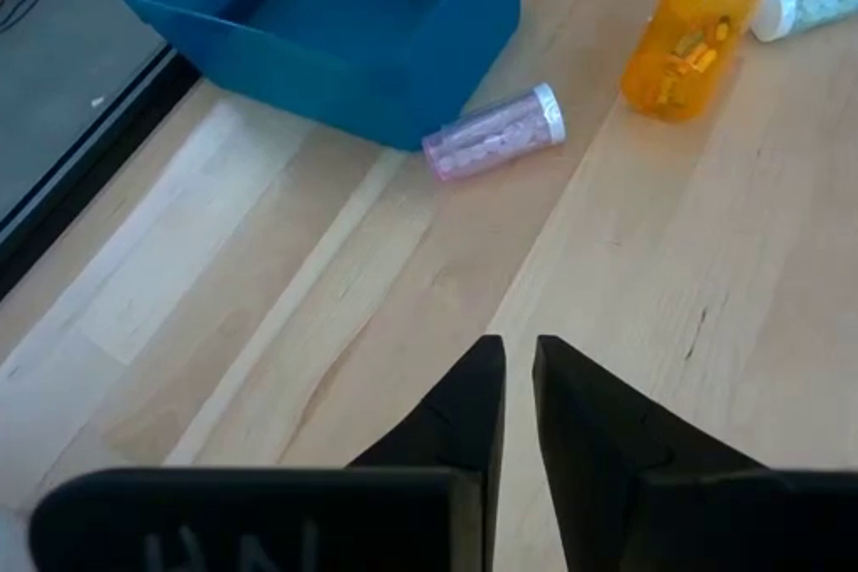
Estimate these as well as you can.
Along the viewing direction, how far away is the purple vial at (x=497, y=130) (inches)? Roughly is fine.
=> It's about 10 in away.
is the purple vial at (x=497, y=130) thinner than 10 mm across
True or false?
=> False.
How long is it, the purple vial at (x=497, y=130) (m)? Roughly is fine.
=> Roughly 0.06 m at its longest.
